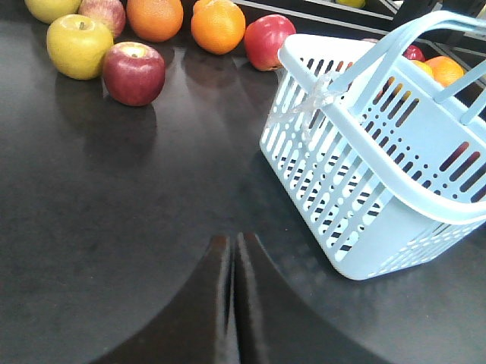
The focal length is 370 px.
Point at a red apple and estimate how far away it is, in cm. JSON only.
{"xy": [134, 67], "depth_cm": 46.6}
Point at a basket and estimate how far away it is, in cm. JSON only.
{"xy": [377, 155], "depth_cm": 30.7}
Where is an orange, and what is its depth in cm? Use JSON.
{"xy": [156, 19], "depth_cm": 61.0}
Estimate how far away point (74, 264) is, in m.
0.325
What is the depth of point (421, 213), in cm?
30.1
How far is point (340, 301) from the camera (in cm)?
38.0
